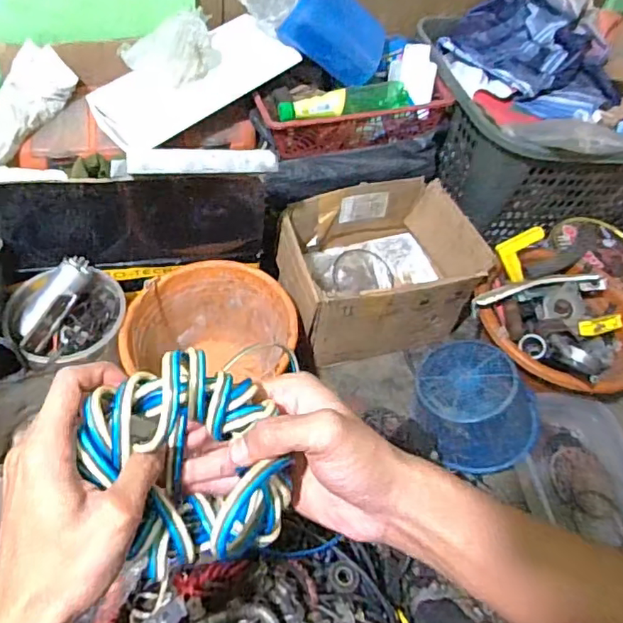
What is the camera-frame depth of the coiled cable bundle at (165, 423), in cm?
30.5
